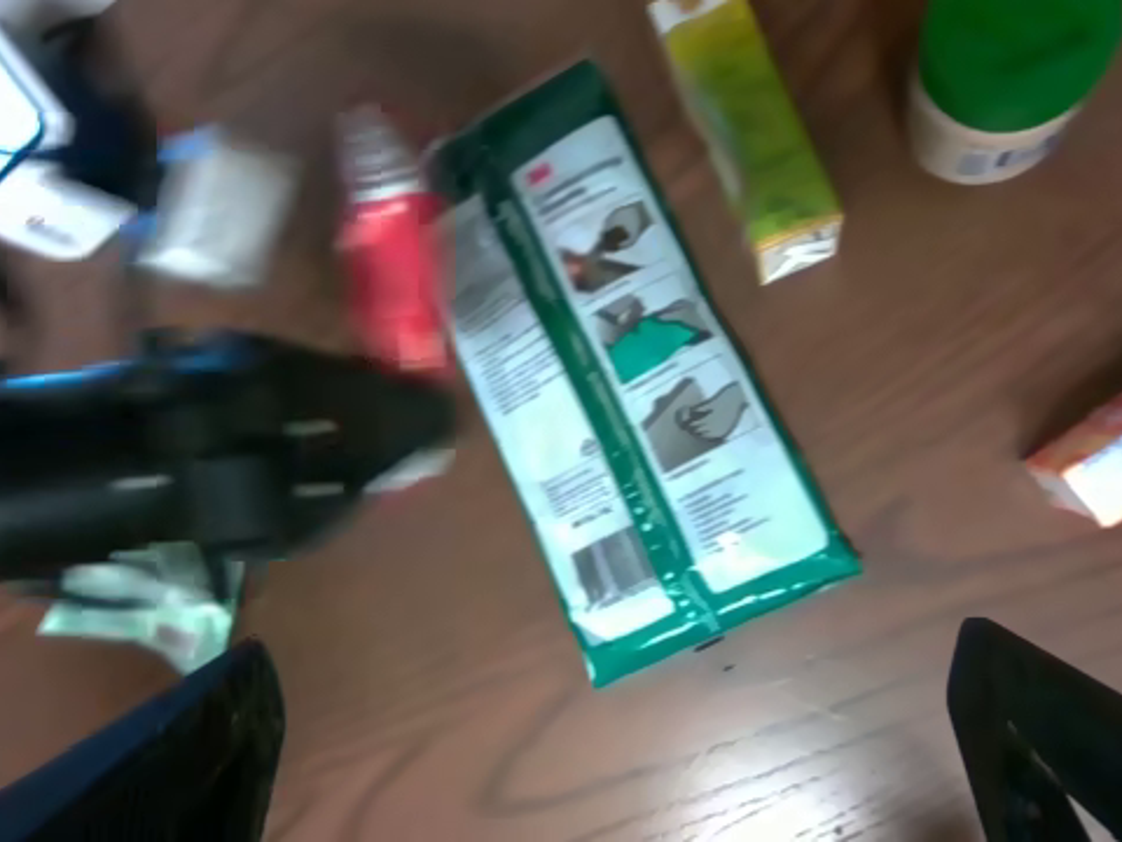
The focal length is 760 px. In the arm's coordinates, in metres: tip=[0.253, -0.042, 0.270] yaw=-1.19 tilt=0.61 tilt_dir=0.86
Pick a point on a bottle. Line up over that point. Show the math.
Bottle: at (1013, 54)
Spot straight below the gripper: (777, 552)
Offset right in the picture ≈ 0.091 m
Offset up in the picture ≈ 0.182 m
Picture right, in the arm's axes = (cos(yaw), sin(yaw)) = (cos(-1.19), sin(-1.19)) = (0.372, -0.928)
Picture up, in the arm's axes = (-sin(yaw), cos(yaw)) = (0.928, 0.372)
Move = offset right · picture right + offset up · picture up = 0.091 · (0.372, -0.928) + 0.182 · (0.928, 0.372) = (0.203, -0.017) m
Target = tip + move = (0.253, -0.042) + (0.203, -0.017) = (0.456, -0.059) m
Distance to move = √(0.203² + (-0.017)²) = 0.204 m
Lined up to begin with (within 0.02 m)? 0.204 ≥ 0.02, so no
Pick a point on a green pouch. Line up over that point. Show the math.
Green pouch: at (690, 539)
Spot straight below the gripper: (777, 552)
Offset right in the picture ≈ -0.040 m
Offset up in the picture ≈ 0.005 m
Picture right, in the arm's axes = (cos(yaw), sin(yaw)) = (cos(-1.19), sin(-1.19)) = (0.372, -0.928)
Picture up, in the arm's axes = (-sin(yaw), cos(yaw)) = (0.928, 0.372)
Move = offset right · picture right + offset up · picture up = -0.040 · (0.372, -0.928) + 0.005 · (0.928, 0.372) = (-0.010, 0.039) m
Target = tip + move = (0.253, -0.042) + (-0.010, 0.039) = (0.243, -0.003) m
Distance to move = √((-0.010)² + 0.039²) = 0.040 m
Lined up to begin with (within 0.02 m)? 0.040 ≥ 0.02, so no
